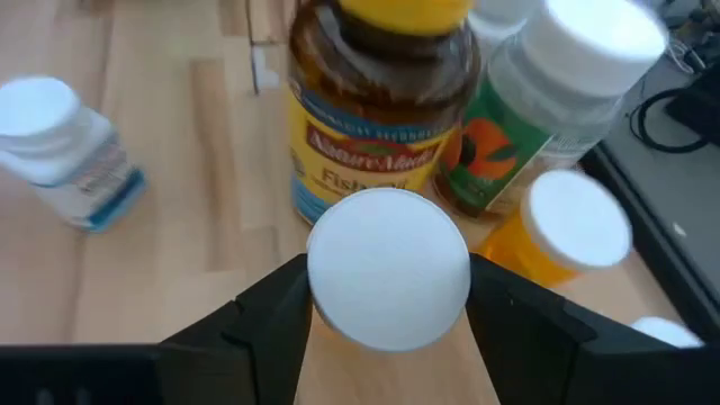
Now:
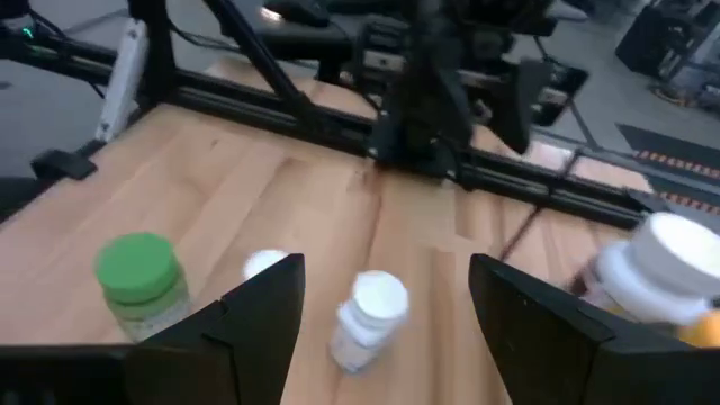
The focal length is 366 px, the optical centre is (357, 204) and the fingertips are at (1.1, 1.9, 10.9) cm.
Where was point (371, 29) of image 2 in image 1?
out of view
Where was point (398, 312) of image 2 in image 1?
[63, 120]
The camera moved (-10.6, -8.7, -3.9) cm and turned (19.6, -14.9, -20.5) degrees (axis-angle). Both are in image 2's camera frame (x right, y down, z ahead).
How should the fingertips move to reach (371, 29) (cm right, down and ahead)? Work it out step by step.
Match in image 1: out of view, so can't triangulate
Depth: about 26.0 cm
Right of the camera = (x - centre x) * depth / focal length = (371 - 357) * 26.0 / 366 = 1.0 cm
Down from the camera = (y - centre y) * depth / focal length = (29 - 204) * 26.0 / 366 = -12.4 cm
From the fingertips = (right, down, depth) - fingertips = (1.0, -12.4, 26.0) - (1.1, 1.9, 10.9) = (-0.1, -14.3, 15.1) cm
Between the fingers? no
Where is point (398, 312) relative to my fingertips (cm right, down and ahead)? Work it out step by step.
Match in image 1: (63, 120)
Lens distortion: small
Corrected for the turn = (63, 120) rotated by (-19.6, 14.9, 20.5) degrees = (221, 183)
Disparity in x = 221 - 398 = -177 px
Pixels from centre = 221 - 357 = -136 px
Depth = (focal length * move right - pixels from centre * move ahead) / disparity = (366 * (-10.6) - (-136) * (-3.9)) / (-177) = (-3879.6 - 530.4) / (-177) = -4410 / (-177) = 24.9 cm
Right of the camera = (x - centre x) * depth / focal length = (398 - 357) * 24.9 / 366 = 2.8 cm
Down from the camera = (y - centre y) * depth / focal length = (312 - 204) * 24.9 / 366 = 7.3 cm
From the fingertips = (right, down, depth) - fingertips = (2.8, 7.3, 24.9) - (1.1, 1.9, 10.9) = (1.7, 5.4, 14.0) cm
Between the fingers? no
